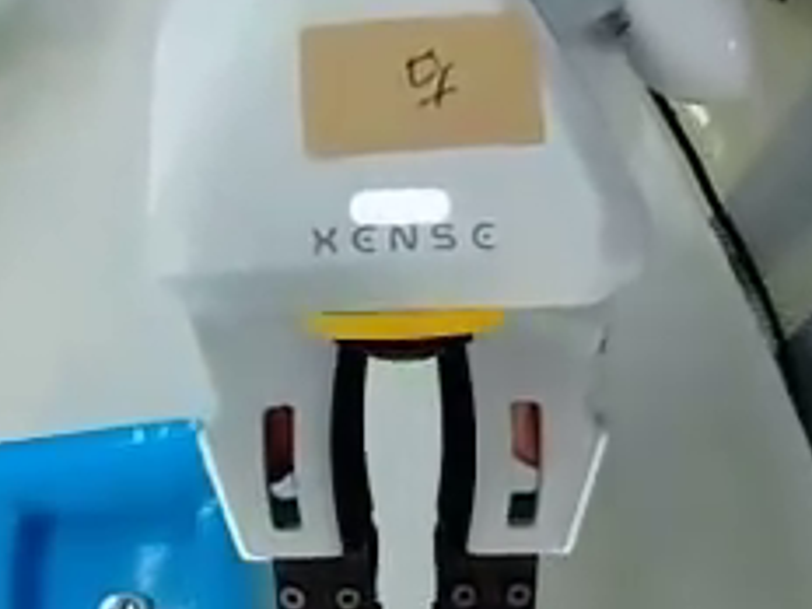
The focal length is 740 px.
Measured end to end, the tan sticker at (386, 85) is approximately 0.025 m.
